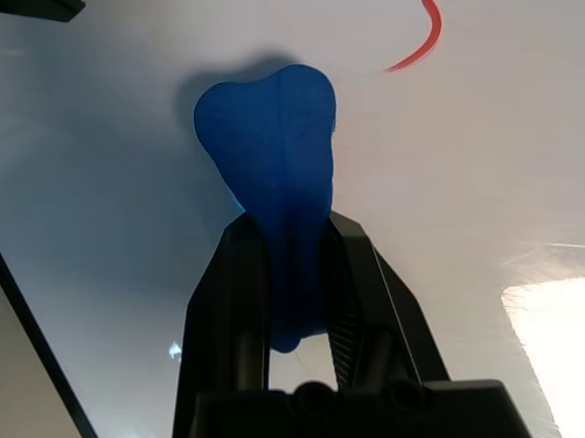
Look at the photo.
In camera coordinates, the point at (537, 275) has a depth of 16.0 cm.
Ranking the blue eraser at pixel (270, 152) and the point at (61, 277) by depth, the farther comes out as the point at (61, 277).
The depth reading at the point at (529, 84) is 14.0 cm.
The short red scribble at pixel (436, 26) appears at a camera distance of 13.6 cm.
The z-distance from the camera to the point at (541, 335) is 16.8 cm.
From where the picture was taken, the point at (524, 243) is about 15.7 cm away.
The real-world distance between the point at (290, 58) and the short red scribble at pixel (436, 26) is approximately 4.5 cm.
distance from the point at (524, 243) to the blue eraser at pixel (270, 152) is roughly 9.5 cm
